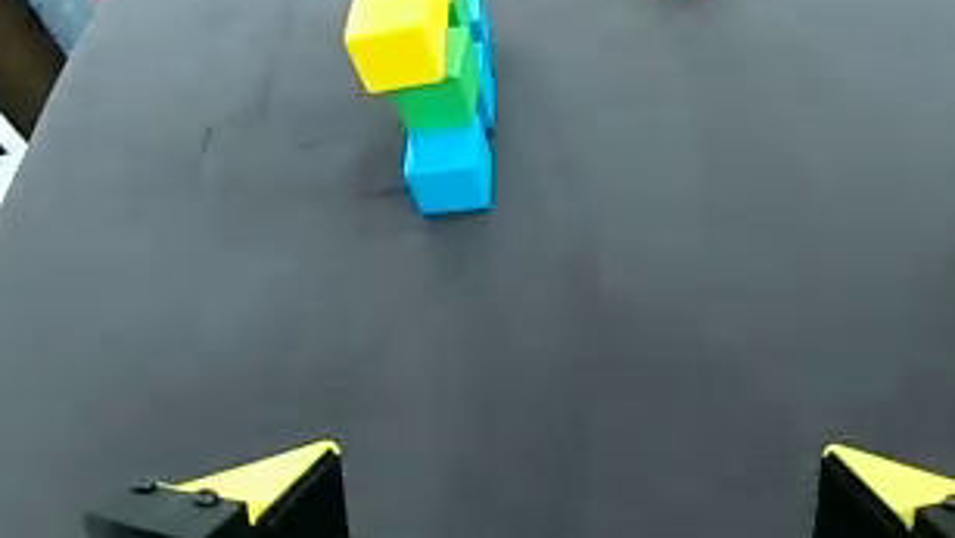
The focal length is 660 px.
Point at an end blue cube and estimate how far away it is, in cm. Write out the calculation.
Position in the image: (446, 163)
Endpoints: (405, 175), (488, 166)
Apparent size = √((488 - 405)² + (175 - 166)²) = 83 px
Physical size ≈ 3.5 cm
Distance from the camera = focal length × physical size / apparent size = 660 × 3.5 / 83 = 27.8 cm
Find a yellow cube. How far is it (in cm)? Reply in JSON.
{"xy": [399, 13], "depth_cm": 22.7}
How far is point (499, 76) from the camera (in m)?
0.329
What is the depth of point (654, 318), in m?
0.250
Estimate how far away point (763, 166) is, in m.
0.285
